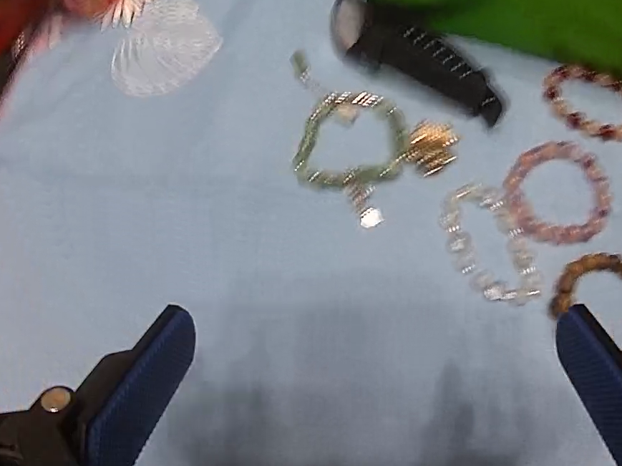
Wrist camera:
Looking at the gold charm near (431, 143), how wide is it?
It's about 2.4 cm across.
Guess how far the gold charm near (431, 143) is from the lens.
The gold charm near (431, 143) sits about 20.3 cm away.
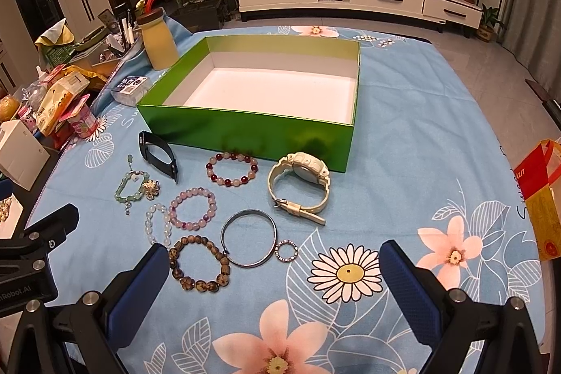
Looking at the cream watch near (303, 163), how wide is it?
It's about 7.0 cm across.
Guess how far the green box near (285, 74) is from the lens.
The green box near (285, 74) sits about 41.2 cm away.
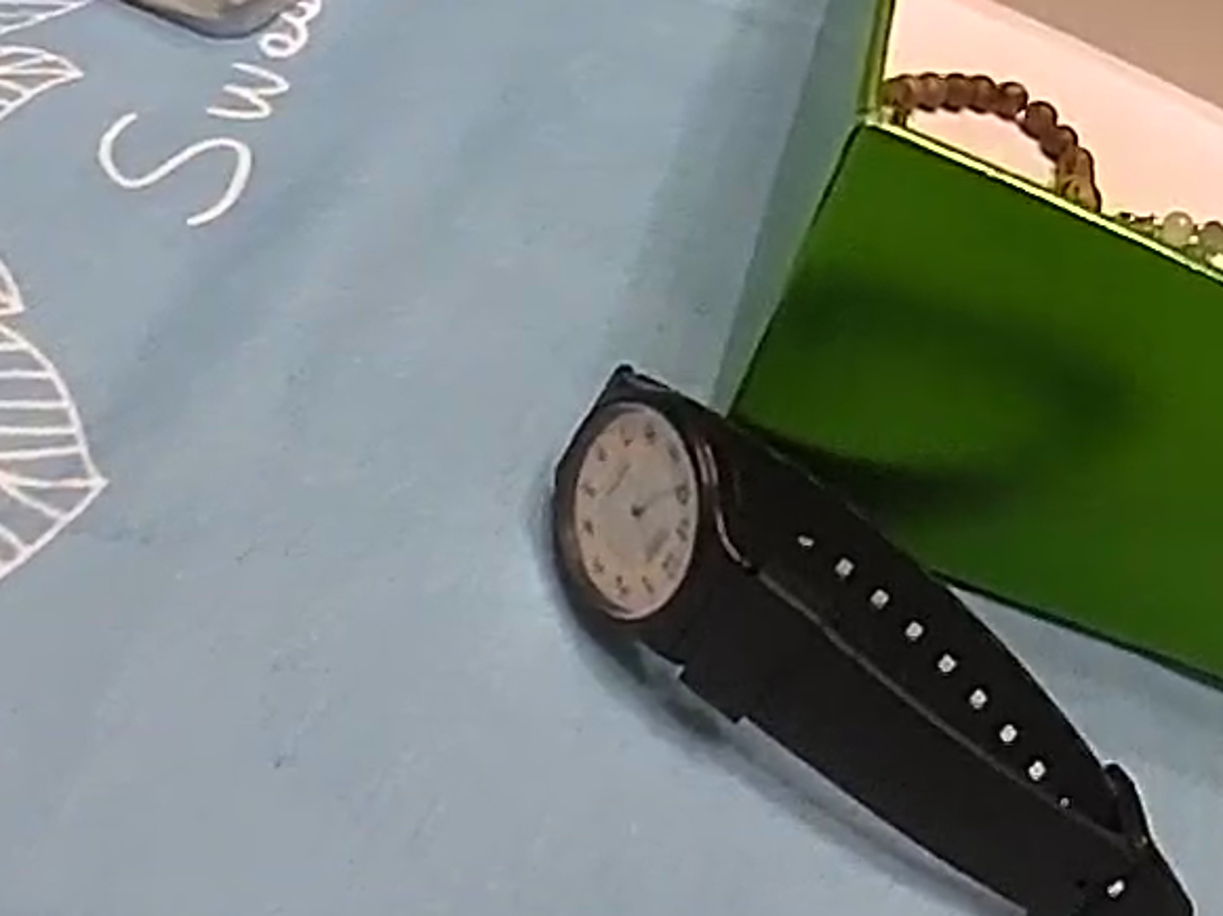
Guess how far the green box near (1108, 434) is from the lens.
The green box near (1108, 434) sits about 17.2 cm away.
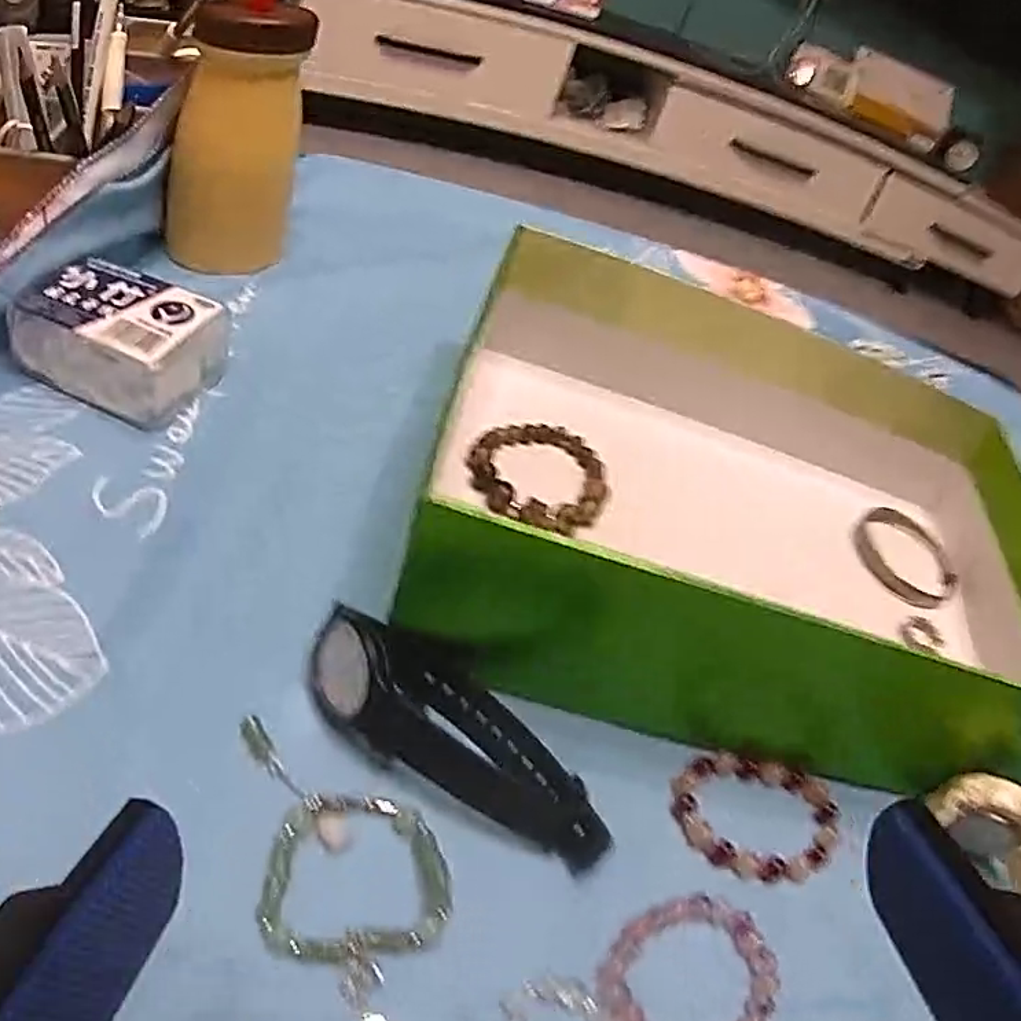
Guess how far the black watch near (386, 687) is from the lens.
The black watch near (386, 687) sits about 23.6 cm away.
